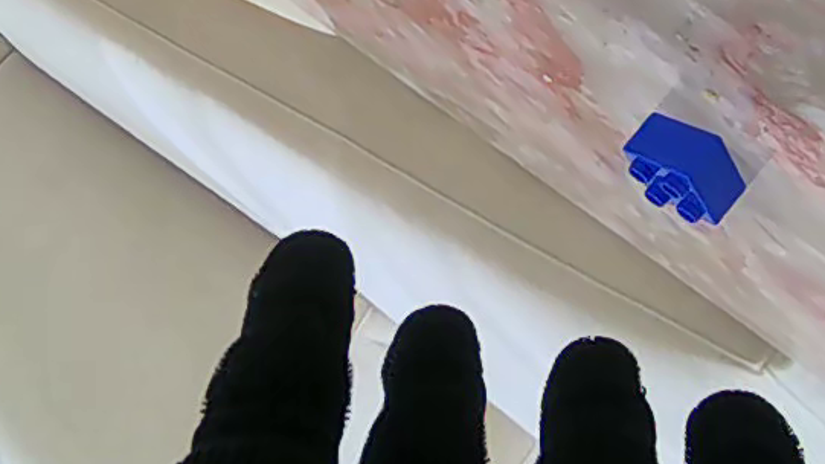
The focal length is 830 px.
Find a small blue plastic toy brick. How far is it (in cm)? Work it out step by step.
Pixel: (679, 156)
Endpoints: (627, 143), (740, 196)
Size in the image = sqrt((740 - 627)^2 + (196 - 143)^2) = 125 px
Real size: about 4.3 cm
Distance from the camera = focal length * real size / size in the image = 830 * 4.3 / 125 = 28.6 cm
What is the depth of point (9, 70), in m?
0.642
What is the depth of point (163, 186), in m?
0.575
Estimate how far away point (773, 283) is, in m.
0.349
